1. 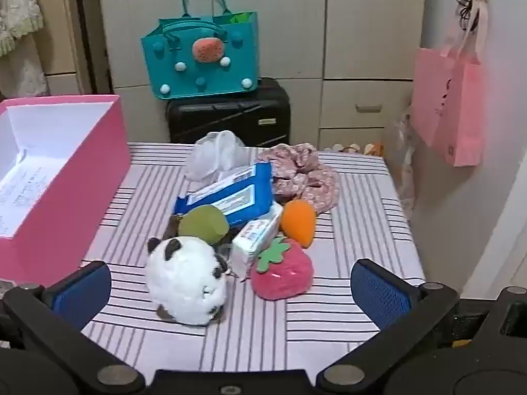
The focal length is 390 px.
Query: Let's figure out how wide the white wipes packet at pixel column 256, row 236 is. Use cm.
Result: Approximately 3.1 cm.
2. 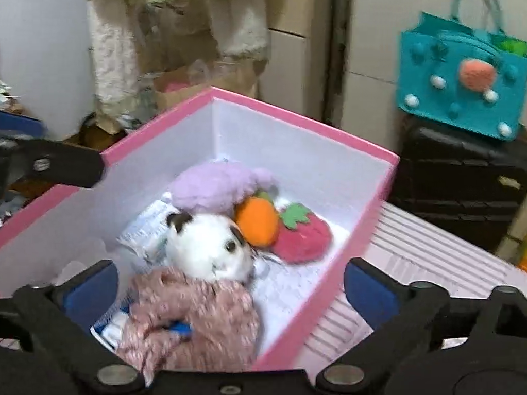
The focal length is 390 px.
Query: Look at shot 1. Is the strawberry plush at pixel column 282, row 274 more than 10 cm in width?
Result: No.
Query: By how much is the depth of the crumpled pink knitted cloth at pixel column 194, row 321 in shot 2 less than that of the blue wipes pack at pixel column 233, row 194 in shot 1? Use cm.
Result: 15.8 cm.
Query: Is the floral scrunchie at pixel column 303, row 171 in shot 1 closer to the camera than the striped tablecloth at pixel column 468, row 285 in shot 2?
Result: No.
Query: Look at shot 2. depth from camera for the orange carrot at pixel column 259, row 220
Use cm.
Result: Approximately 32.0 cm.
